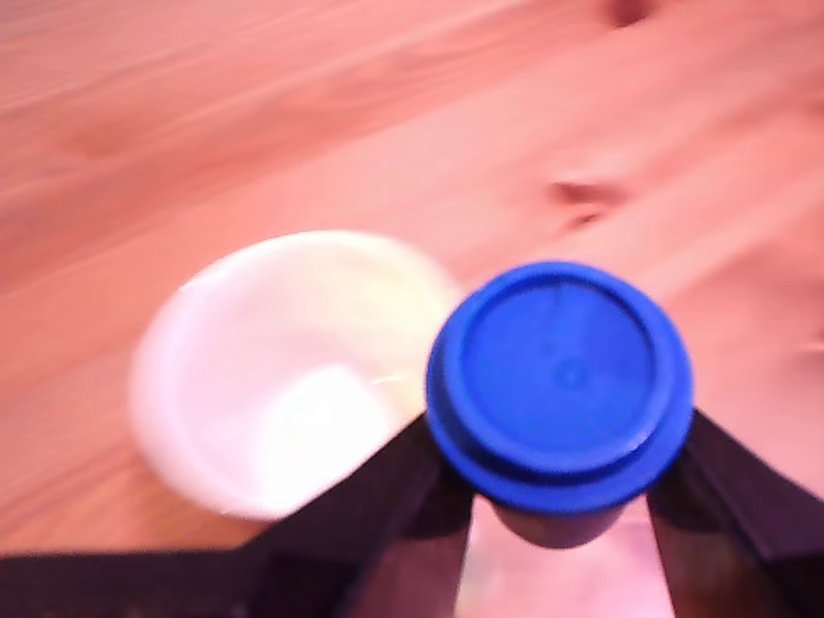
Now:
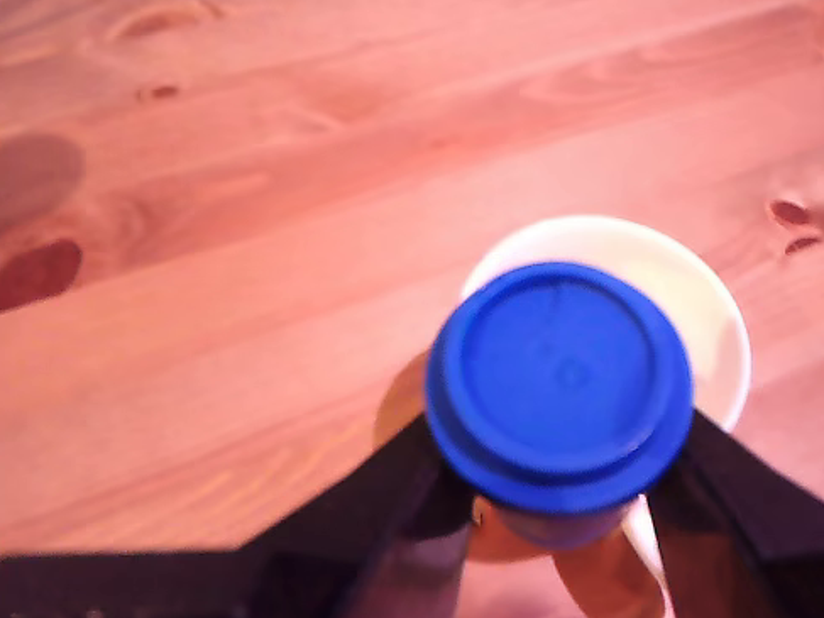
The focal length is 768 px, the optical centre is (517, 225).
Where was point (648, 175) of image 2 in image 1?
[427, 174]
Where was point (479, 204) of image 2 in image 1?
[246, 228]
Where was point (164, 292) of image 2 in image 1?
out of view
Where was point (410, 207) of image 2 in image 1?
[169, 243]
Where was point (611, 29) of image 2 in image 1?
[385, 28]
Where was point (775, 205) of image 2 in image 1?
[554, 188]
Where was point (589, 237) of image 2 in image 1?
[311, 256]
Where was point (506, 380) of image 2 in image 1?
moved
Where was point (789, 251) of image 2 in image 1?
[569, 231]
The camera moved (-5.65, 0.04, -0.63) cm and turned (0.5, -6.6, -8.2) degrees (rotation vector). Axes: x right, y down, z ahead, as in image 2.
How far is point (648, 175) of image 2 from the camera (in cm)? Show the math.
Match in image 1: (427, 174)
Lens distortion: small
With the camera's turn undone = (427, 174) rotated by (-0.5, 6.6, 8.2) degrees = (523, 175)
Shift in x = 523 - 648 = -125 px
Pixels from centre = 523 - 517 = 6 px
Depth = (focal length · move right - pixels from centre · move ahead) / shift = (768 · (-5.65) - 6 · (-0.63)) / (-125) = (-4339.2 - (-3.78)) / (-125) = -4335.42 / (-125) = 34.7 cm
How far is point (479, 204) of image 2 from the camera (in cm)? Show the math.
Match in image 1: (246, 228)
Lens distortion: small
With the camera's turn undone = (246, 228) rotated by (-0.5, 6.6, 8.2) degrees = (344, 203)
Shift in x = 344 - 479 = -135 px
Pixels from centre = 344 - 517 = -173 px
Depth = (focal length · move right - pixels from centre · move ahead) / shift = (768 · (-5.65) - (-173) · (-0.63)) / (-135) = (-4339.2 - 108.99) / (-135) = -4448.19 / (-135) = 32.9 cm
